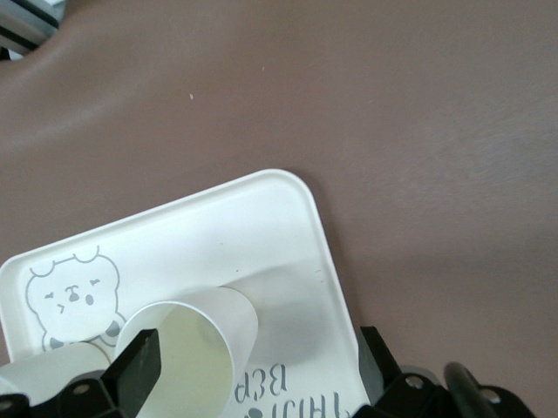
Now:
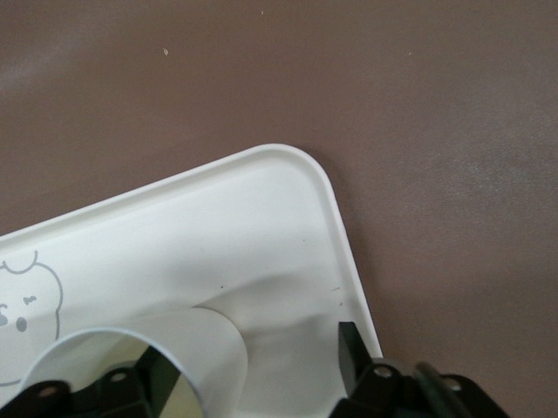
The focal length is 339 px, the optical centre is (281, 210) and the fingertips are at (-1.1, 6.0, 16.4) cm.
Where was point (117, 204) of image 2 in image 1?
[157, 212]
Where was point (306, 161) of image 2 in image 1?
[296, 182]
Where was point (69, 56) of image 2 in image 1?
[120, 100]
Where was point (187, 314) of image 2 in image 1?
[215, 291]
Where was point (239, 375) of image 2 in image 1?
[252, 335]
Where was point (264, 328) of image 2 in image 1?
[268, 299]
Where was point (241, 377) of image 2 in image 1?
[254, 336]
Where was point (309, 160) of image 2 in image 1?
[298, 181]
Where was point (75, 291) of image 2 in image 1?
[129, 275]
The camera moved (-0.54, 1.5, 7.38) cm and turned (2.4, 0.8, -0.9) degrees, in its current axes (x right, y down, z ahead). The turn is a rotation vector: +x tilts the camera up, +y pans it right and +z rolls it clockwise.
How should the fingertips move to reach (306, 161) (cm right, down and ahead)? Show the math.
Same point in image 1: (296, 182)
Lens distortion: small
Without the rotation = (296, 182) rotated by (-2.4, -0.8, 0.9) degrees = (292, 196)
Disparity in y = 196 − 161 = 35 px
Pixels from centre = 196 − 210 = -14 px
Depth = (focal length × move down − pixels from centre × move ahead) ÷ disparity = (339 × 1.5 − (-14) × 7.38) ÷ 35 = (508.5 − (-103.32)) ÷ 35 = 611.82 ÷ 35 = 17.5 cm
Right of the camera = (x − centre x) × depth ÷ focal length = (306 − 281) × 17.5 ÷ 339 = 1.3 cm
Down from the camera = (y − centre y) × depth ÷ focal length = (161 − 210) × 17.5 ÷ 339 = -2.5 cm
From the fingertips = (right, down, depth) − fingertips = (1.3, -2.5, 17.5) − (-1.1, 6.0, 16.4) = (2.4, -8.5, 1.1) cm
Between the fingers? no
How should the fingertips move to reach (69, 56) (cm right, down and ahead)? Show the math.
Same point in image 1: (120, 100)
Lens distortion: small
Without the rotation = (120, 100) rotated by (-2.4, -0.8, 0.9) degrees = (118, 112)
Disparity in y = 112 − 56 = 56 px
Pixels from centre = 112 − 210 = -98 px
Depth = (focal length × move down − pixels from centre × move ahead) ÷ disparity = (339 × 1.5 − (-98) × 7.38) ÷ 56 = (508.5 − (-723.24)) ÷ 56 = 1231.74 ÷ 56 = 22.0 cm
Right of the camera ≈ -14.0 cm
Down from the camera ≈ -10.2 cm
From the fingertips = (right, down, depth) − fingertips = (-14.0, -10.2, 22.0) − (-1.1, 6.0, 16.4) = (-12.9, -16.2, 5.6) cm
Between the fingers? no
